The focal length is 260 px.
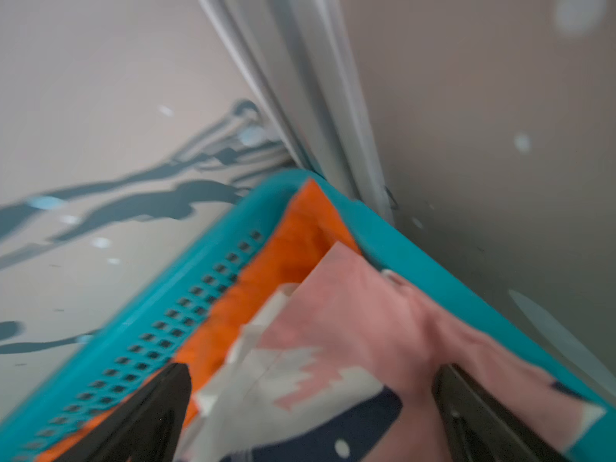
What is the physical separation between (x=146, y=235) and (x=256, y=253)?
0.079 m

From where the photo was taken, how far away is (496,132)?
9.2cm

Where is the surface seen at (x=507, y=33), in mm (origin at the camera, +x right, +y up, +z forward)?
(54, 50, 69)

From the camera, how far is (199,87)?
6.26 inches

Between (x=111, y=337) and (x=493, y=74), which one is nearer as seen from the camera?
(x=493, y=74)

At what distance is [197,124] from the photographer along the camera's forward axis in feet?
0.557

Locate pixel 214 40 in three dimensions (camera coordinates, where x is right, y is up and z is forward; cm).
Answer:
(-5.4, 10.3, 14.9)

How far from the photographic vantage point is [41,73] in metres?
0.121

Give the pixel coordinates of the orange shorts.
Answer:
[281, 272]

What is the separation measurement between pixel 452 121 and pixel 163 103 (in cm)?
15.5

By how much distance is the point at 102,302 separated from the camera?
0.191 m

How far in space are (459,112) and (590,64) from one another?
0.041 m

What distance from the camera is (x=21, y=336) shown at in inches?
6.84

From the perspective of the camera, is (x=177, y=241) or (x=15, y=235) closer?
(x=15, y=235)

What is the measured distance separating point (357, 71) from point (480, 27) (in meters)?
0.066

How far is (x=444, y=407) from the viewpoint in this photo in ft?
0.296

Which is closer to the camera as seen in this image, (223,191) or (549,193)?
(549,193)

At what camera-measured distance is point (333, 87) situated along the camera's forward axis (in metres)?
0.133
